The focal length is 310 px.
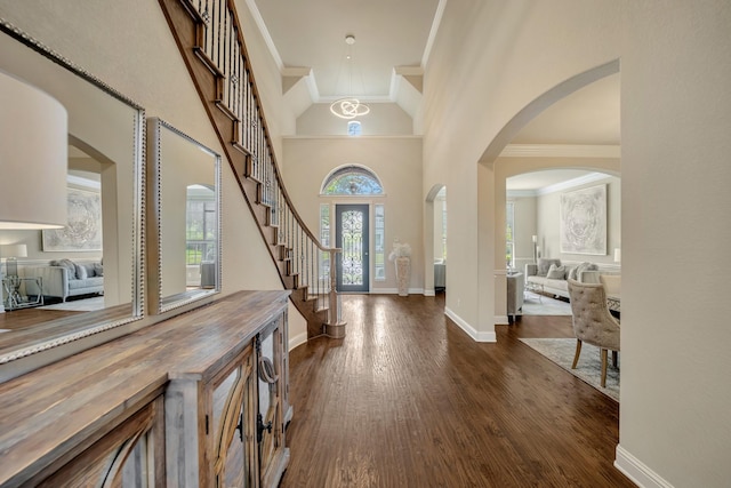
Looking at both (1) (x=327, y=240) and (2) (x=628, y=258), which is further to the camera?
(1) (x=327, y=240)

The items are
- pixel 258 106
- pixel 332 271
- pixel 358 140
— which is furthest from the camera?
pixel 358 140

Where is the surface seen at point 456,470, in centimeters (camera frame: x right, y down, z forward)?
(52, 131, 178)

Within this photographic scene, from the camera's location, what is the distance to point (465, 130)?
14.2 feet

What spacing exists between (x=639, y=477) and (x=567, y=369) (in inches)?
62.7

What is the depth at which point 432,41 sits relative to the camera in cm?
624

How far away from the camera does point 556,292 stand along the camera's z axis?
691 centimetres

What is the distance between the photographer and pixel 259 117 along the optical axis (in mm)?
3047

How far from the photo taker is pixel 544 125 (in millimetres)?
4141

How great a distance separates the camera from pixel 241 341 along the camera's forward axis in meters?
1.18

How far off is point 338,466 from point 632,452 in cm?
165

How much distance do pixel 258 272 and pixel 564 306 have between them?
6113mm

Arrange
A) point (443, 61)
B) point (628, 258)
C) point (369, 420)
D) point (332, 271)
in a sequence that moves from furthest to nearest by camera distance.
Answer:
point (443, 61)
point (332, 271)
point (369, 420)
point (628, 258)

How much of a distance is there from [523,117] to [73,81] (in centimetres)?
317

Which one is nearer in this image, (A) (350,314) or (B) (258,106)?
(B) (258,106)

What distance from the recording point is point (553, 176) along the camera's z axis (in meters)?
7.77

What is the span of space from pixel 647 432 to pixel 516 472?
0.70m

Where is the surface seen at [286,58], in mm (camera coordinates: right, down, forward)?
(-1826, -4255, 7082)

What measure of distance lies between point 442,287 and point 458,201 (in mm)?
4130

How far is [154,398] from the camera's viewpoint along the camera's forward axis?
0.84 metres

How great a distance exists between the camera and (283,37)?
20.9ft

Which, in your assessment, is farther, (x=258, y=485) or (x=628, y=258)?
(x=628, y=258)

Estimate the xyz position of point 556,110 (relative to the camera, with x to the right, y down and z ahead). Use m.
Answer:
(2.28, -1.59, 3.67)
